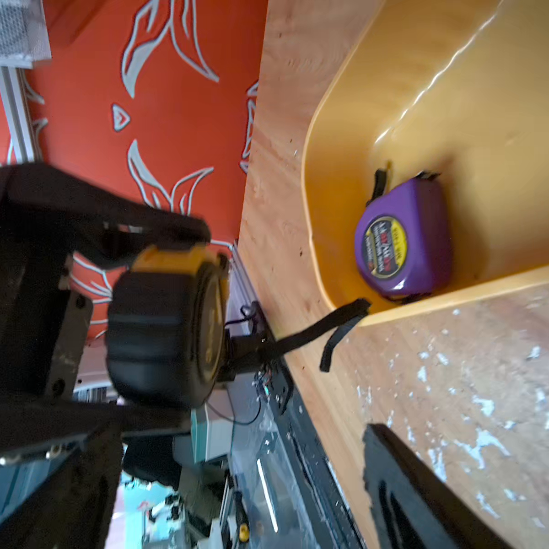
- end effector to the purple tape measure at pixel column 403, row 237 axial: 12.8 cm
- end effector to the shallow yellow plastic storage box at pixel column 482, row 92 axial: 14.8 cm
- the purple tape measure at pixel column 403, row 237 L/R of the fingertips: right
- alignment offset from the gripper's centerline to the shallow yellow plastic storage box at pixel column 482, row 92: right 14.1 cm, then up 9.3 cm
